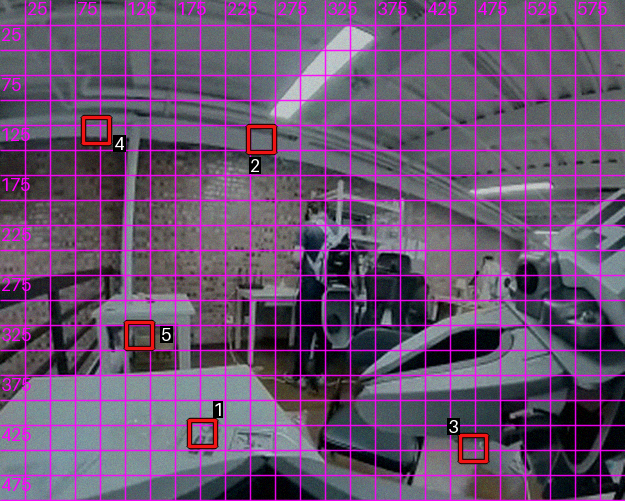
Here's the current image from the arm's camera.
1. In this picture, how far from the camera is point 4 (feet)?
Roughly 8 feet.
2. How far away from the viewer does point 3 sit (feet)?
Roughly 5 feet.
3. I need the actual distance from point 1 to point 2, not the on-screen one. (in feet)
Roughly 11 feet.
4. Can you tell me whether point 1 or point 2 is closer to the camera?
Point 1.
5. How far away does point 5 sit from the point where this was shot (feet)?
Roughly 8 feet.
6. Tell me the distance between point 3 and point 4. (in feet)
Roughly 14 feet.
